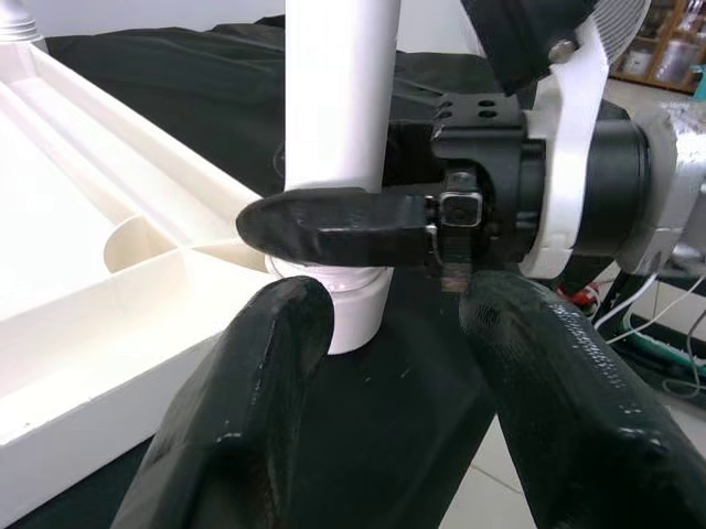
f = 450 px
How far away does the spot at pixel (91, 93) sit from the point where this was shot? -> about 12.9 inches
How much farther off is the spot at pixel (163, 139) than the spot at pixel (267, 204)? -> about 4.6 inches
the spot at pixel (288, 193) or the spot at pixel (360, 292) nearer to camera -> the spot at pixel (288, 193)
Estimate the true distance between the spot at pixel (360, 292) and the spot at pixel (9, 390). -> about 4.9 inches
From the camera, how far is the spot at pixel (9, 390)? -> about 5.8 inches
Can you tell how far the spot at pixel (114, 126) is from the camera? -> about 12.1 inches
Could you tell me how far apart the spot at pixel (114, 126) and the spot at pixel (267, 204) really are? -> about 8.8 inches
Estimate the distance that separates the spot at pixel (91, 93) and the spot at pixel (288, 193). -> about 10.5 inches
